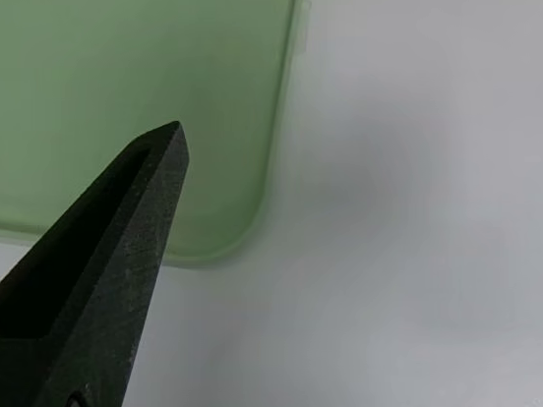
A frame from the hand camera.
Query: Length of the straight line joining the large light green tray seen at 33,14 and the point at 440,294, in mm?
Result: 247 mm
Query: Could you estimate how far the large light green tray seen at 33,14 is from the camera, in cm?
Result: 34.1 cm
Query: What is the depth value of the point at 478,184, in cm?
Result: 30.0 cm
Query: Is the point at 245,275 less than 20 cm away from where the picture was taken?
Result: No
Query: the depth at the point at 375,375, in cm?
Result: 29.3 cm
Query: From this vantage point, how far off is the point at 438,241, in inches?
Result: 11.7 in
